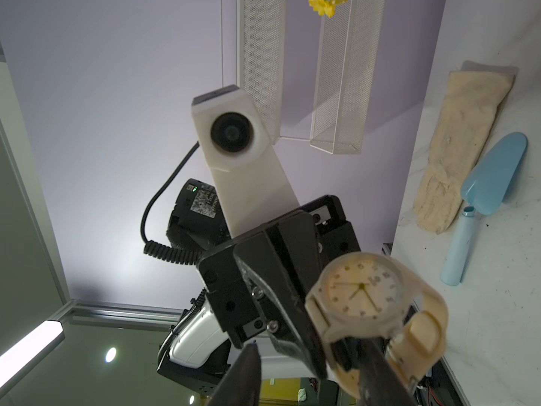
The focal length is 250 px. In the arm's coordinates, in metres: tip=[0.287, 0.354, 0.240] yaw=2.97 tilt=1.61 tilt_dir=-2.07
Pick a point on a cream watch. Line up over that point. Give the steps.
Cream watch: at (342, 313)
Where the gripper would land: (326, 356)
Gap right in the image ≈ 0.020 m
Gap up in the image ≈ -0.007 m (measured parallel to the ground, though from here the point appears above the landing spot)
Image right, in the arm's axes = (cos(yaw), sin(yaw)) = (cos(2.97), sin(2.97)) = (-0.985, 0.171)
Image up, in the arm's axes = (-sin(yaw), cos(yaw)) = (-0.171, -0.985)
Move = gap right × image right + gap up × image up = 0.020 × (-0.985, 0.171) + (-0.007) × (-0.171, -0.985) = (-0.019, 0.010) m
Target = tip + move = (0.287, 0.354) + (-0.019, 0.010) = (0.268, 0.364) m
Length of the move = √((-0.019)² + 0.010²) = 0.021 m
Lined up before moving (within 0.02 m)? 0.021 ≥ 0.02, so no
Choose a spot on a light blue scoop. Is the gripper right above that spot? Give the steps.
Light blue scoop: at (485, 185)
Where the gripper would land: (326, 356)
Gap right in the image ≈ 0.077 m
Gap up in the image ≈ 0.212 m
Image right, in the arm's axes = (cos(yaw), sin(yaw)) = (cos(2.97), sin(2.97)) = (-0.985, 0.171)
Image up, in the arm's axes = (-sin(yaw), cos(yaw)) = (-0.171, -0.985)
Move = gap right × image right + gap up × image up = 0.077 × (-0.985, 0.171) + 0.212 × (-0.171, -0.985) = (-0.112, -0.196) m
Target = tip + move = (0.287, 0.354) + (-0.112, -0.196) = (0.175, 0.158) m
Length of the move = √((-0.112)² + (-0.196)²) = 0.226 m
Lined up (within 0.02 m)? 0.226 ≥ 0.02, so no
